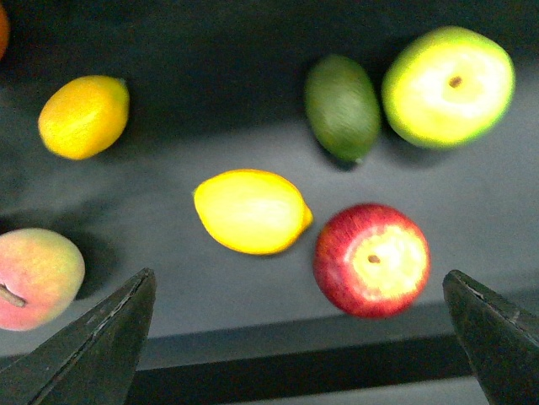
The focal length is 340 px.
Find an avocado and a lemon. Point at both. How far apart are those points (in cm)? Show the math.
Avocado: at (341, 106), depth ~ 24.4 cm
Lemon: at (251, 212), depth ~ 24.9 cm
Offset across the image ~ 10.1 cm
Depth offset = 24.9 - 24.4 = 0.5 cm
Total distance = sqrt(offset across the image**2 + depth offset**2) = sqrt(10.1**2 + 0.5**2) = 10.1 cm
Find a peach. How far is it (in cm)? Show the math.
Location: (34, 277)
Edge pixels: (42, 229), (42, 324)
Span in pixels = 324 - 229 = 95 px
Real span ~ 7.9 cm
Distance = focal length * real span / span in pixels = 340 * 7.9 / 95 = 28.3 cm
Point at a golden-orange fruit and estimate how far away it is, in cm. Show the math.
Location: (82, 115)
Edge pixels: (83, 77), (83, 159)
Span in pixels = 159 - 77 = 82 px
Real span ~ 7.0 cm
Distance = focal length * real span / span in pixels = 340 * 7.0 / 82 = 29.0 cm
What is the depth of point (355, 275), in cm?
21.8
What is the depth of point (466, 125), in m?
0.225
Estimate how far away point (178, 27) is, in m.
0.316
